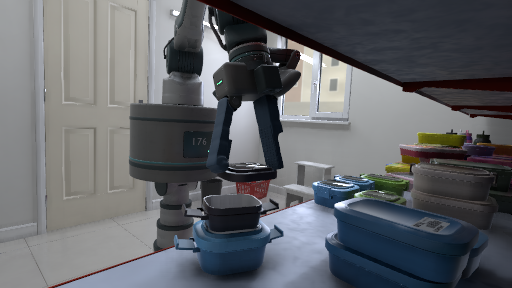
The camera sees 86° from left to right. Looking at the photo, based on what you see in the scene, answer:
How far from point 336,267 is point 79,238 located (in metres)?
2.292

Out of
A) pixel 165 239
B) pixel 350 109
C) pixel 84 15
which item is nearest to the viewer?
pixel 165 239

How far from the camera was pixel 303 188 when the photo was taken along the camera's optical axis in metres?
2.914

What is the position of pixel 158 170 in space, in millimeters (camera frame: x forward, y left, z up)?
(904, 322, -87)

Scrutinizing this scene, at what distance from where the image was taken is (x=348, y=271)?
0.324 metres

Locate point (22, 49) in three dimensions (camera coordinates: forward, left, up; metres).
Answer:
(1.910, 1.629, 0.659)

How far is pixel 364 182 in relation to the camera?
2.263 feet

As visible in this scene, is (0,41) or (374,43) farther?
(0,41)

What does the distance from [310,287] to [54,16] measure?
2.560m

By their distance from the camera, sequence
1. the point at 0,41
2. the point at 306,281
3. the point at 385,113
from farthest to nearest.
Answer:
1. the point at 385,113
2. the point at 0,41
3. the point at 306,281

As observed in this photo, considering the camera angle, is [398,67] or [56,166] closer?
[398,67]

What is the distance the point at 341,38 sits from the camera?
416 millimetres

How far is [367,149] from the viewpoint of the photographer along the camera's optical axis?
2800 millimetres

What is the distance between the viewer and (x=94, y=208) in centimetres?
235.2

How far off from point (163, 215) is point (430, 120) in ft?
7.837

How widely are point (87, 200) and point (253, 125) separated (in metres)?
2.096

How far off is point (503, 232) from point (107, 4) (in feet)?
9.122

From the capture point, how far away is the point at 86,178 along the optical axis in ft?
7.504

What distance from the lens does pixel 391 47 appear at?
45.0 cm

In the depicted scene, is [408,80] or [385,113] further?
[385,113]

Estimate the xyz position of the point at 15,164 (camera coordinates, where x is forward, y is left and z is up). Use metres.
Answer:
(1.943, 1.706, -0.145)

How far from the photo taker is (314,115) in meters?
3.277

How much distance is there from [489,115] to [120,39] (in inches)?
118.41
